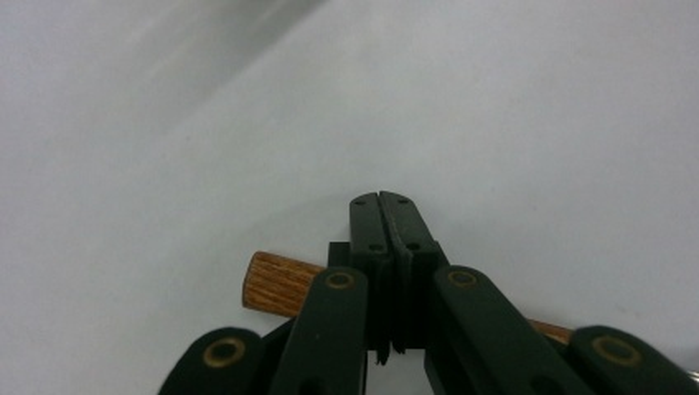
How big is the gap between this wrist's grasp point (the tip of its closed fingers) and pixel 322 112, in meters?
0.039

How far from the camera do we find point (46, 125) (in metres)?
0.116

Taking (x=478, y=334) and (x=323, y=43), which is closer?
(x=478, y=334)

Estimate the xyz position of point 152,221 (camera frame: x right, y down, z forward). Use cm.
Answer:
(-6.3, 0.7, 11.3)

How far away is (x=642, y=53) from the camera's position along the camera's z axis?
11.3 centimetres

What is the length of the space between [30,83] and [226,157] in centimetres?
7.1

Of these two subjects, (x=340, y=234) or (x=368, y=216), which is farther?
(x=340, y=234)

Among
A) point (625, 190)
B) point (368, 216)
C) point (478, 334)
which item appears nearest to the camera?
point (478, 334)

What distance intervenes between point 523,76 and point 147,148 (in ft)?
0.403

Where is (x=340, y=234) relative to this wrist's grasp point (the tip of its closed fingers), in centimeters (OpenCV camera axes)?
(-1.2, 0.4, -0.2)

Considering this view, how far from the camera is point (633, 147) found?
11.1 cm

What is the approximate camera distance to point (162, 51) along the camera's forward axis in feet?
0.384

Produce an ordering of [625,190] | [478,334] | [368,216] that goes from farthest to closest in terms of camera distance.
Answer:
[625,190]
[368,216]
[478,334]

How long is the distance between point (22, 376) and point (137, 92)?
9.6cm

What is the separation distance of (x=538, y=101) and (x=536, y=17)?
28 millimetres

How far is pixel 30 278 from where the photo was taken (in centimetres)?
11.3

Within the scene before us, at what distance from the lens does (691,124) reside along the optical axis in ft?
0.363

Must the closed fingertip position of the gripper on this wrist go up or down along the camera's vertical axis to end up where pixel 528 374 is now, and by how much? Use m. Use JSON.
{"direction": "down", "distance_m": 0.016}

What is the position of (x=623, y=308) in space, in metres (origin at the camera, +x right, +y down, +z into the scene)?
(0.083, 0.034, 0.107)

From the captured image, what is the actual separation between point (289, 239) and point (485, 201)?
2.45 inches

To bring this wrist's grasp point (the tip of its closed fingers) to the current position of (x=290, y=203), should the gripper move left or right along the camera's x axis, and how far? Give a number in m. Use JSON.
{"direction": "left", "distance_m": 0.028}

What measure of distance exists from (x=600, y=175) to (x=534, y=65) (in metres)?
0.040

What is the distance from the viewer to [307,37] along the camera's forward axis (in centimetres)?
11.6

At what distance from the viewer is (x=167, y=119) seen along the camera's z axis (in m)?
0.116

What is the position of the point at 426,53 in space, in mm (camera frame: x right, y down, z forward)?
(25, -47, 115)

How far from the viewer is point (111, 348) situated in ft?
0.363

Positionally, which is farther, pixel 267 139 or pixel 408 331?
pixel 267 139
